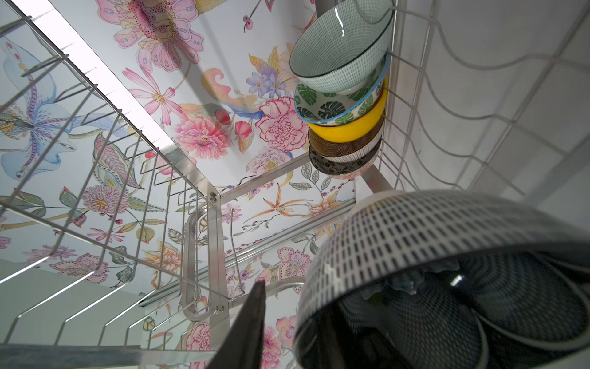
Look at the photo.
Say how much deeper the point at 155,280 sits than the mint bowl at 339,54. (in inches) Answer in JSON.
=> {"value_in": 20.3}
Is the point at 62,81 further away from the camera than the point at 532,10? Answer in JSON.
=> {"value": true}
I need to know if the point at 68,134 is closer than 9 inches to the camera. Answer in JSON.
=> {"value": false}
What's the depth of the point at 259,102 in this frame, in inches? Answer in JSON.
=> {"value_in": 17.3}
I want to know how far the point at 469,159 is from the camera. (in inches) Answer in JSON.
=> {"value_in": 8.7}
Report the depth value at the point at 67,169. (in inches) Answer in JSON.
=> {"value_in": 16.3}
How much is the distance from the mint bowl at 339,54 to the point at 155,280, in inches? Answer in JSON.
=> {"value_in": 36.3}
